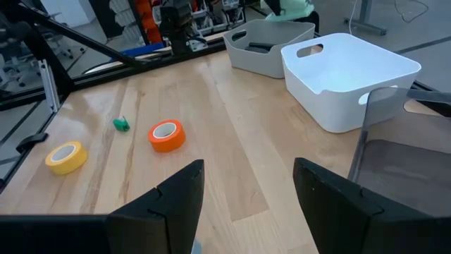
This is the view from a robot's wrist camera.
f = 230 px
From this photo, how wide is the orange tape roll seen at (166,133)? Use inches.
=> 2.2
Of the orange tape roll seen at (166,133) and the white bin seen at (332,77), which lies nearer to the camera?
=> orange tape roll
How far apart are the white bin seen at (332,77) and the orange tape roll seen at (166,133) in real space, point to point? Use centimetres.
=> 35.5
